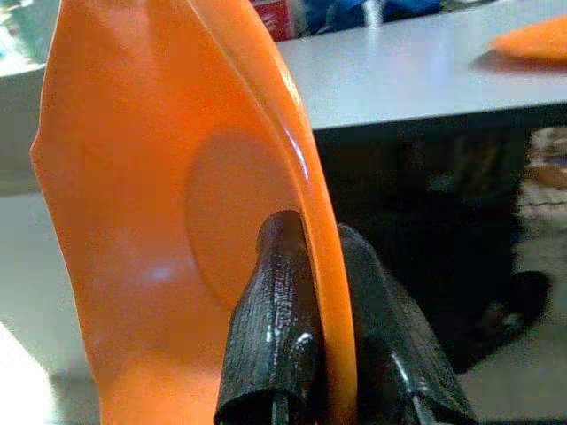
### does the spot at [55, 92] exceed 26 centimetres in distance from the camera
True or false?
false

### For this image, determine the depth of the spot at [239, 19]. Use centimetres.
6.2 centimetres

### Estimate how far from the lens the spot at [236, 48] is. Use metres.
0.062 metres

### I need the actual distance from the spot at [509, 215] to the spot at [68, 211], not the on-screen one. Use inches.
32.2 inches

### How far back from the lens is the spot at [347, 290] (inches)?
2.4 inches

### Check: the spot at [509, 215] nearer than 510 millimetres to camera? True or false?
false

